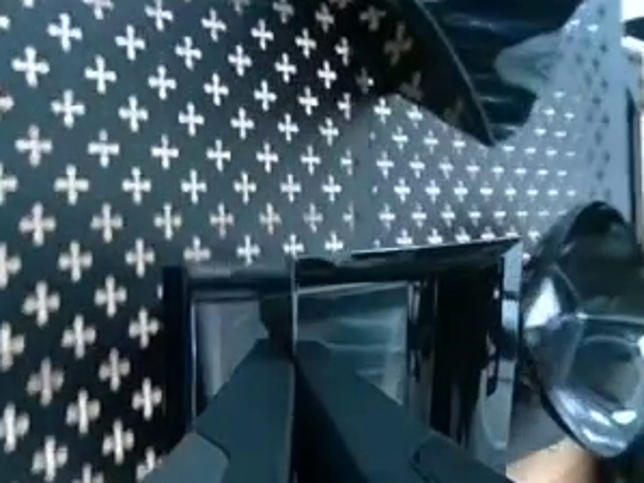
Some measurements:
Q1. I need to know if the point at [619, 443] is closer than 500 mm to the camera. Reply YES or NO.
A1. YES.

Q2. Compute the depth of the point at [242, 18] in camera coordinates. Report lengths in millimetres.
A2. From the lens, the point at [242, 18] is about 177 mm away.

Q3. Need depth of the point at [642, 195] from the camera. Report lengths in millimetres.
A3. The camera is separated from the point at [642, 195] by 747 mm.

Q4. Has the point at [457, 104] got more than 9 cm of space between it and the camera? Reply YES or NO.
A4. YES.

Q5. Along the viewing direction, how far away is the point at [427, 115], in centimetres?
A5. The depth of the point at [427, 115] is 23.5 cm.

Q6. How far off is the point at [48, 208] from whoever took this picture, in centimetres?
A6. Measured from the camera, the point at [48, 208] is 13.8 cm away.

